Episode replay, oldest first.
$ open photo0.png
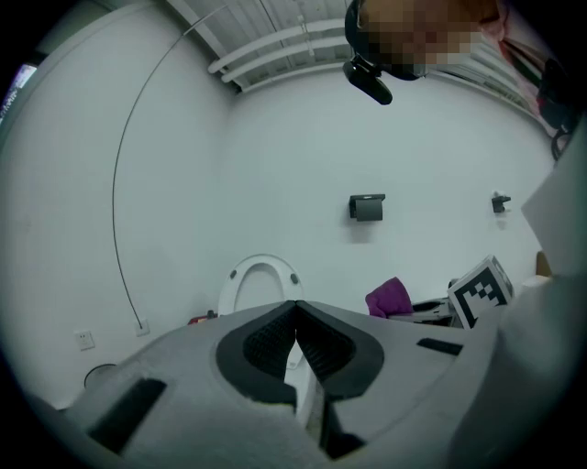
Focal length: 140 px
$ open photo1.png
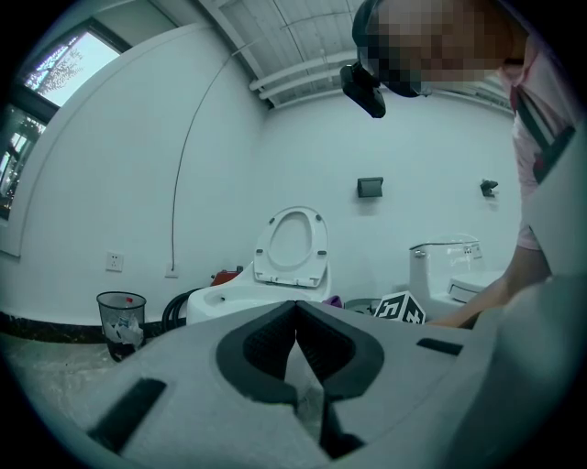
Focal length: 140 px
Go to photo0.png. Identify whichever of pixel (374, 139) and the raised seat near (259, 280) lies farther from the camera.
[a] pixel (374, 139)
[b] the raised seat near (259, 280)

a

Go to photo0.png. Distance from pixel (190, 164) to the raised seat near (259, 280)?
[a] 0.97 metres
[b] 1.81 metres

a

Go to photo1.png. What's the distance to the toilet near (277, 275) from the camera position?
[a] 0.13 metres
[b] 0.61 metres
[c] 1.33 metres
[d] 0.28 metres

b

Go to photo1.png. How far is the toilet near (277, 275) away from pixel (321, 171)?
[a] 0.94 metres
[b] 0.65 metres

a

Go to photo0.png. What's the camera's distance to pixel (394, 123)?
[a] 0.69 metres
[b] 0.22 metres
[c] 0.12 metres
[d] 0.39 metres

a

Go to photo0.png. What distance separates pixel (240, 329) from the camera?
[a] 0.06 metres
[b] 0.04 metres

a

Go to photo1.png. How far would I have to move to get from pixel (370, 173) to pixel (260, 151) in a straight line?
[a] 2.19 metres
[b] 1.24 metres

b

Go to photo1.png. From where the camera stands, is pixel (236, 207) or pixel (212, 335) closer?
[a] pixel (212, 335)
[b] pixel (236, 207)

a

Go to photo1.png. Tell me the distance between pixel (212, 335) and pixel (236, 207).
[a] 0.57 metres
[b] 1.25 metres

b

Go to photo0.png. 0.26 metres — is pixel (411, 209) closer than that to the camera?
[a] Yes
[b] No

b

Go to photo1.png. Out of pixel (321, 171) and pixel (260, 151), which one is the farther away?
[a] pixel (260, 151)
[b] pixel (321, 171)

a

